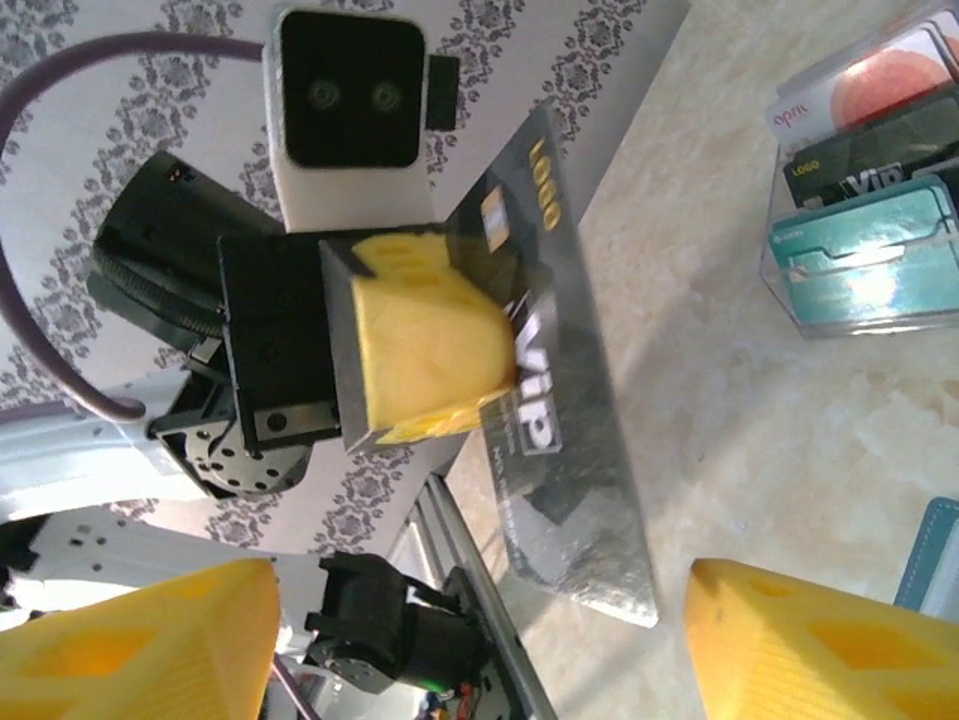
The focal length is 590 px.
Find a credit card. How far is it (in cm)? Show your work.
Location: (904, 71)
Edge pixels: (848, 68), (871, 119)
Apparent size = √((871 - 848)² + (119 - 68)²) = 56 px
Actual size ≈ 2.7 cm
Depth = focal length × actual size / apparent size = 590 × 2.7 / 56 = 28.4 cm
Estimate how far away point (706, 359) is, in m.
0.405
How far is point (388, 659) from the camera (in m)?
0.445
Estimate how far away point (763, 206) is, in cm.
41.8
